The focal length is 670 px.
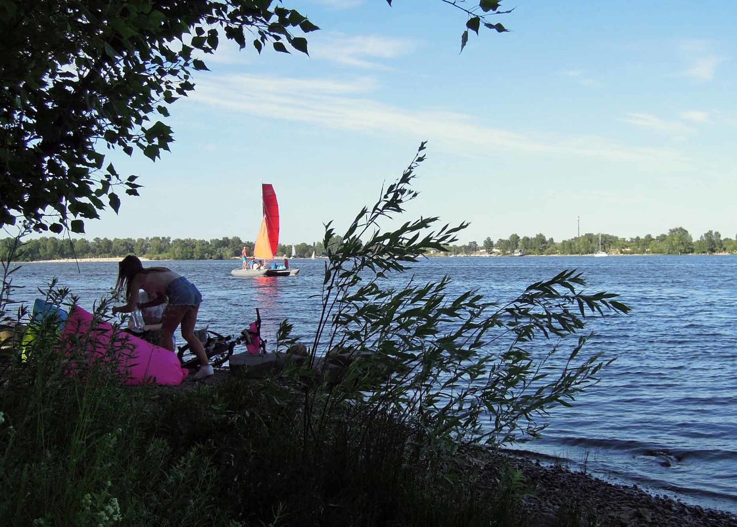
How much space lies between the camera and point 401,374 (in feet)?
16.2

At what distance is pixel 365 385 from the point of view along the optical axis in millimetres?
4727

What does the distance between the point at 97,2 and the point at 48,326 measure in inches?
79.0

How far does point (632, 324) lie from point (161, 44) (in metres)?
26.9

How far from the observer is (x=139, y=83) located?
452cm

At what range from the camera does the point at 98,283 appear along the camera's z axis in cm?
6419

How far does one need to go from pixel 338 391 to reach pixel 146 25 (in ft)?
8.83

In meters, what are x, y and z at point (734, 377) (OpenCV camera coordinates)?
(8.83, 2.76, 16.14)

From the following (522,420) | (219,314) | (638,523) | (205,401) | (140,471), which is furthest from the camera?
(219,314)

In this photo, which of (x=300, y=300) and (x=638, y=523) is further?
(x=300, y=300)

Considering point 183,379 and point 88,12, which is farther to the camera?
point 183,379

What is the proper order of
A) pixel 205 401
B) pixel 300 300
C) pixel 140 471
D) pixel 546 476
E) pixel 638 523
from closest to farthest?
pixel 140 471
pixel 205 401
pixel 638 523
pixel 546 476
pixel 300 300

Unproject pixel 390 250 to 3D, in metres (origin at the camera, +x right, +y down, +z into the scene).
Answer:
(0.16, -0.09, 4.71)

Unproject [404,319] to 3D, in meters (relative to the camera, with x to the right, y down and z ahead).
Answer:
(0.25, 0.39, 4.61)

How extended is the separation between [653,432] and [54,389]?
10.1 meters

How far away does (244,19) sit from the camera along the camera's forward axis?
5250mm

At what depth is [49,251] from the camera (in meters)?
5.70

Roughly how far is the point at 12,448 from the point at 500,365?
3.38 m

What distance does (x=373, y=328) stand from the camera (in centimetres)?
461

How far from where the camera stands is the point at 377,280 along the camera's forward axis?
491cm

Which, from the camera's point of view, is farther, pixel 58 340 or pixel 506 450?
pixel 506 450

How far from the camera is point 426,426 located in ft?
15.7

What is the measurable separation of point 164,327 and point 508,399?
5687 mm
